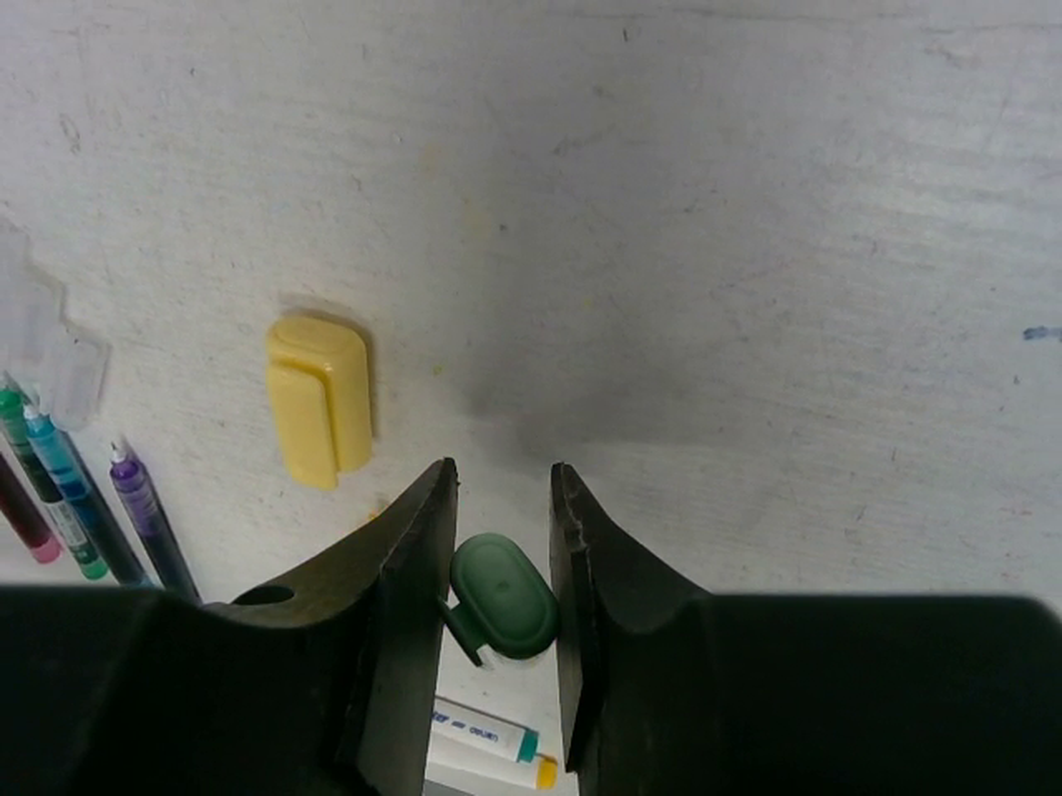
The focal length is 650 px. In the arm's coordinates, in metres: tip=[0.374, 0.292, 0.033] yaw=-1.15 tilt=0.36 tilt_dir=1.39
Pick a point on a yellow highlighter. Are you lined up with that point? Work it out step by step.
Yellow highlighter: pixel (319, 357)
Spot straight below the gripper: (525, 435)
Gap right in the picture ≈ -0.043 m
Gap up in the picture ≈ 0.024 m
Picture right, in the arm's axes = (cos(yaw), sin(yaw)) = (cos(-1.15), sin(-1.15)) = (0.408, -0.913)
Picture up, in the arm's axes = (-sin(yaw), cos(yaw)) = (0.913, 0.408)
Move = gap right * picture right + gap up * picture up = -0.043 * (0.408, -0.913) + 0.024 * (0.913, 0.408) = (0.004, 0.049) m
New position = tip + move = (0.374, 0.292) + (0.004, 0.049) = (0.378, 0.341) m
Length of the move = sqrt(0.004^2 + 0.049^2) = 0.049 m
Lined up (within 0.02 m)? 0.049 >= 0.02, so no
